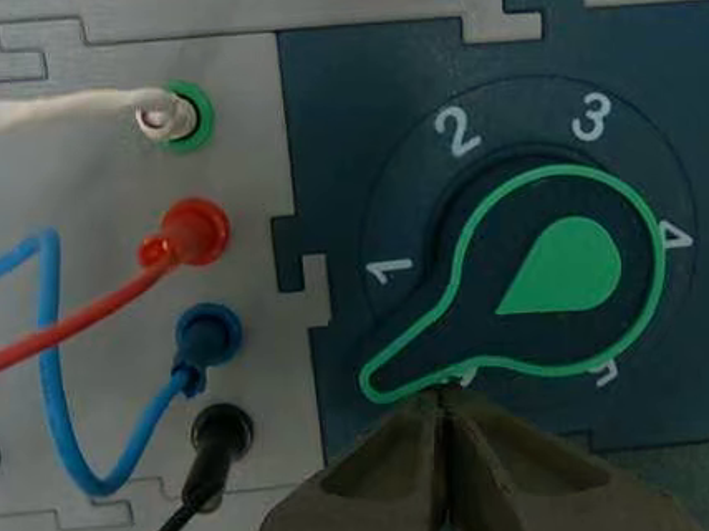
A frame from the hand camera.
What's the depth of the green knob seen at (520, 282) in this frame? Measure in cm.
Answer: About 14.4 cm.
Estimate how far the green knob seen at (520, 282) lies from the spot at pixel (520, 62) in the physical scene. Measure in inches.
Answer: Somewhere around 1.8 in.
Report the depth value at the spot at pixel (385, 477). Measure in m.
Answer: Close to 0.094 m.
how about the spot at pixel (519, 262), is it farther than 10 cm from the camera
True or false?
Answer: True.
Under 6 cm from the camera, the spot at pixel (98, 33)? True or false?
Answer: False.
